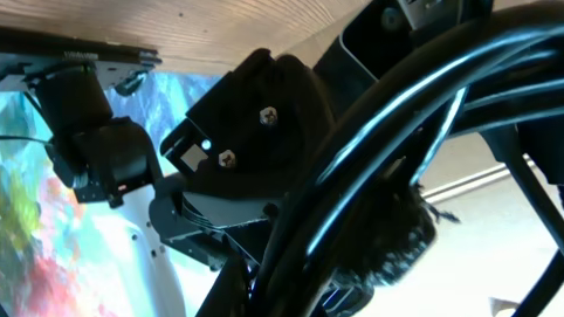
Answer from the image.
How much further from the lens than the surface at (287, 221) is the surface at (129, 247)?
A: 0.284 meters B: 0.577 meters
A
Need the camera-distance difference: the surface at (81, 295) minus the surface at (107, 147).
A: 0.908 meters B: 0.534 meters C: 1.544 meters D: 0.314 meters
A
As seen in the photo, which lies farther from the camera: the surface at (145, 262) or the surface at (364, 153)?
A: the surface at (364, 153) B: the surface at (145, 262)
B
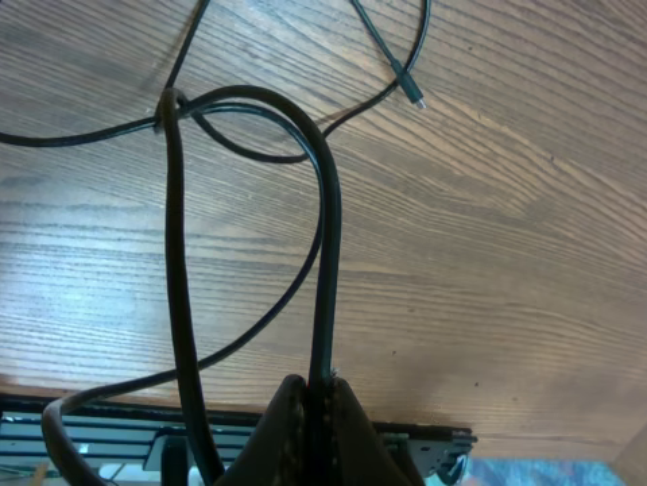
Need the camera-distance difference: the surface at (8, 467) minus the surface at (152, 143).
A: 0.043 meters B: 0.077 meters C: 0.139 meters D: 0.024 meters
B
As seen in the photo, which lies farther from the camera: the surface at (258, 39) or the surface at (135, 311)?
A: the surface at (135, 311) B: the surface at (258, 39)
A
